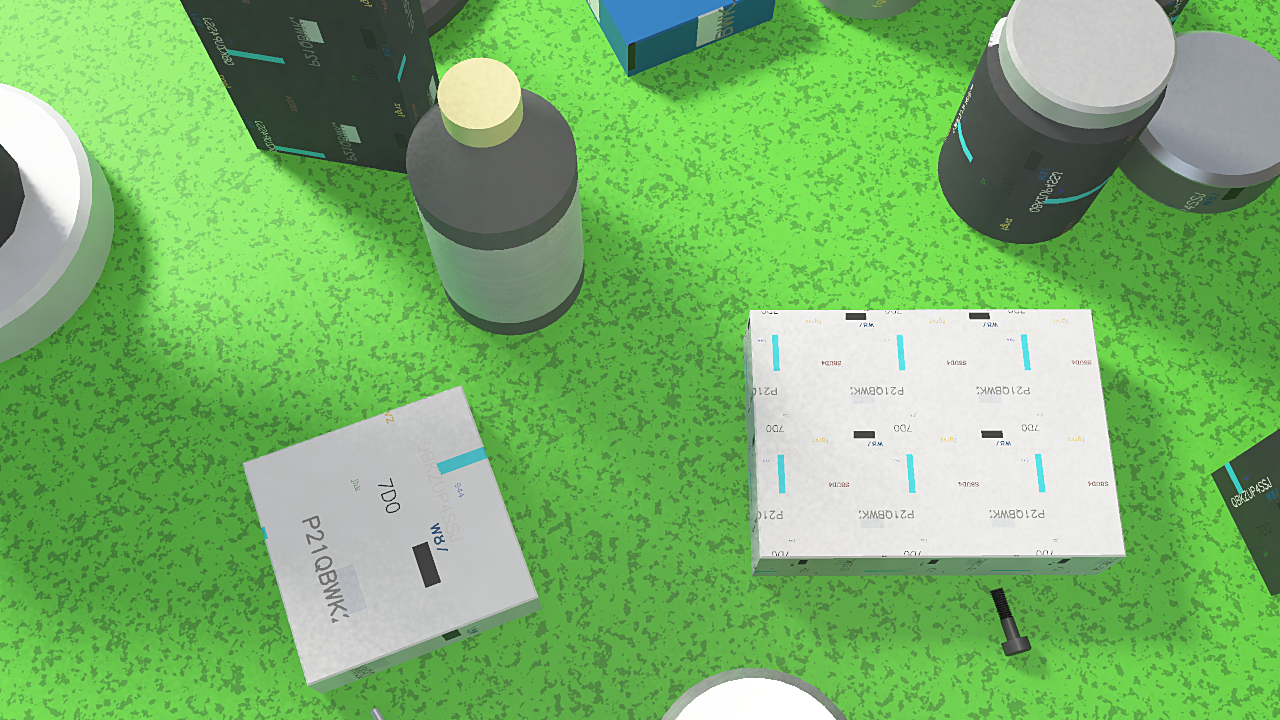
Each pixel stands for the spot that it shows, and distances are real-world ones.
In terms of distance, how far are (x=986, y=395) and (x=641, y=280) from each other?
166mm

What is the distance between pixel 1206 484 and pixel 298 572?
1.292ft

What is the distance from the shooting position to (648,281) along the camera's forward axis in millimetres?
610

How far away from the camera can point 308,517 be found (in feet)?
1.77

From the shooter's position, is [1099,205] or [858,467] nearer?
[858,467]

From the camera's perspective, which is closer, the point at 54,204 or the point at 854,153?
the point at 54,204

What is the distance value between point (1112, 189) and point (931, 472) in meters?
0.19

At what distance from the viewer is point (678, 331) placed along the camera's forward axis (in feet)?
1.97

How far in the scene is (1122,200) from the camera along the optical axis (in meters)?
0.63

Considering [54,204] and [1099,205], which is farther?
[1099,205]

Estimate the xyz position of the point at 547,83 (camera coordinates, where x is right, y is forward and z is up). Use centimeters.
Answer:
(-4.6, 64.8, 13.7)

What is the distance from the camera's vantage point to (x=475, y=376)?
592 mm

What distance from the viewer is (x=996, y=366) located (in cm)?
55.7

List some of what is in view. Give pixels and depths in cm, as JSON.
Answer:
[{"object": "box", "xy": [928, 444], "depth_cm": 54.4}, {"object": "can", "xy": [1212, 128], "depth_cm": 60.2}]

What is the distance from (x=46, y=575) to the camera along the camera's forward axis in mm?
558

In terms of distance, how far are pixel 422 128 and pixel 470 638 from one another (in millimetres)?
212

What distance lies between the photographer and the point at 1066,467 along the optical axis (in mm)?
541

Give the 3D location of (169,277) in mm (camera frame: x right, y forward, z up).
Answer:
(-219, 608, 38)
